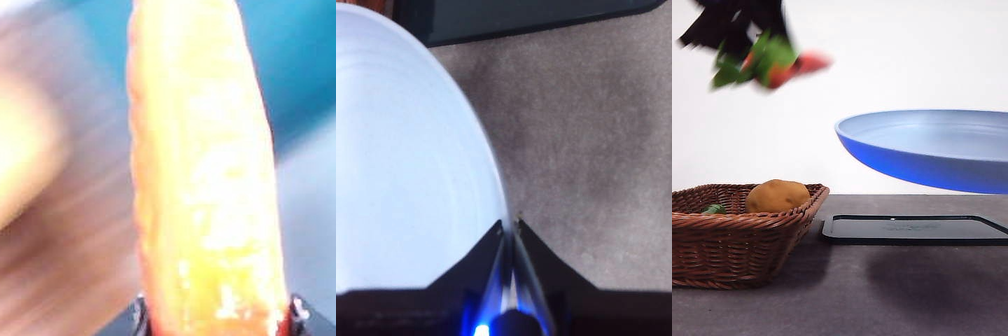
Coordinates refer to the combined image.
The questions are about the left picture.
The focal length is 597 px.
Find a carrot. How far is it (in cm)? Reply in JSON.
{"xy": [204, 206], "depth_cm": 11.0}
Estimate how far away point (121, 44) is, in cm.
36.3
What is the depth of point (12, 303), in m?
0.287
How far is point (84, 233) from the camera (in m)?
0.302
